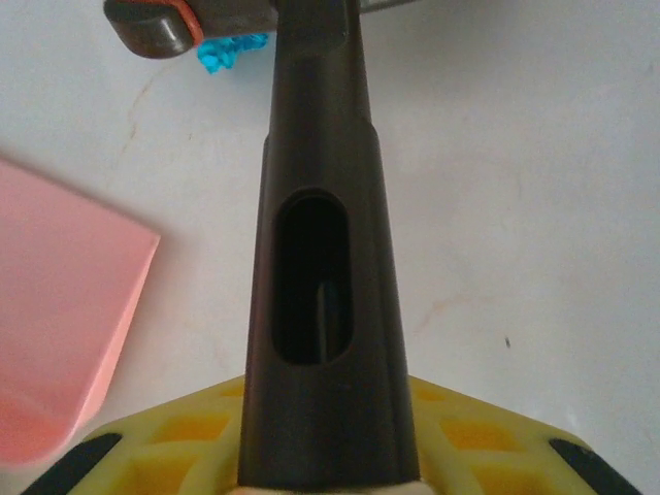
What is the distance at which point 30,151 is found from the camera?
8.16 inches

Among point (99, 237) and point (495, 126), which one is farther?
point (99, 237)

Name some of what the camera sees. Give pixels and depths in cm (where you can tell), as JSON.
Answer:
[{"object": "brush", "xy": [315, 155], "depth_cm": 6.7}, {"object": "paper scrap", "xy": [232, 53]}]

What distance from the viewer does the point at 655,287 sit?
0.506 feet

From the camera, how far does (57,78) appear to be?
0.199 metres

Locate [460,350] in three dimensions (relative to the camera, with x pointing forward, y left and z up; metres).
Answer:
(0.173, -0.057, -0.044)

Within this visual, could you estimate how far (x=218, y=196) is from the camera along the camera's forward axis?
188 mm

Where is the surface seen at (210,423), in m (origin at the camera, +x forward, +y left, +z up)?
(0.072, 0.021, -0.031)

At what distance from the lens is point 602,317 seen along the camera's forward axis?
0.523ft

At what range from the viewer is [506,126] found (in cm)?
15.9

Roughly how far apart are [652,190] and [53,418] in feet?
0.997

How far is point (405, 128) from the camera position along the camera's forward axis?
0.167 meters

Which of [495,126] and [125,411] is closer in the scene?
[495,126]

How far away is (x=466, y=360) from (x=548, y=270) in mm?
50

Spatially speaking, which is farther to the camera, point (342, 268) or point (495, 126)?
point (495, 126)

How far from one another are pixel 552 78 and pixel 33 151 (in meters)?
0.244

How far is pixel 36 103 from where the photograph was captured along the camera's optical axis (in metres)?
0.203

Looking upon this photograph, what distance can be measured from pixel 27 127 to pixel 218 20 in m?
0.157
